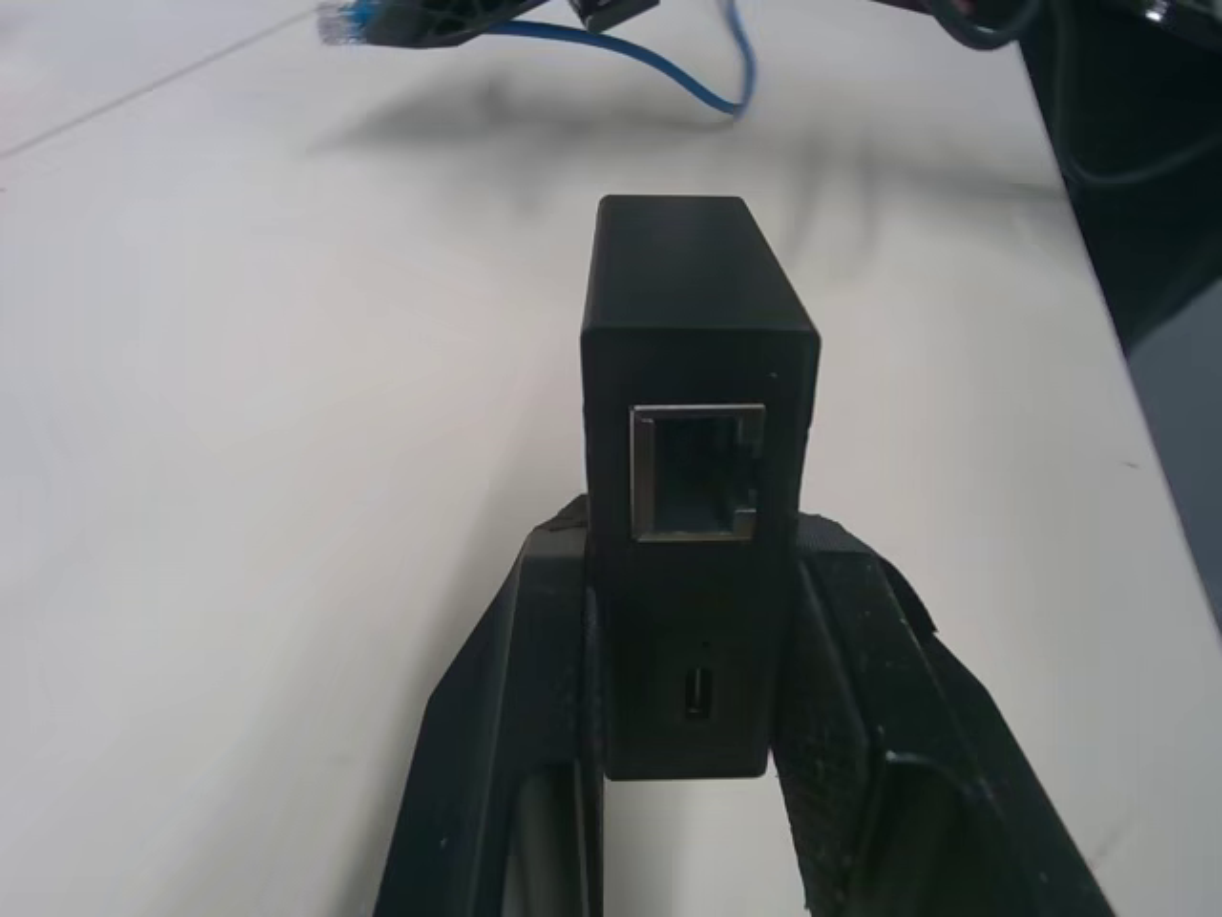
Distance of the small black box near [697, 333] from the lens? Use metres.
0.066 m

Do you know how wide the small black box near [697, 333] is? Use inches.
0.8 in

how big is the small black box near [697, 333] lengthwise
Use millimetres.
72 mm

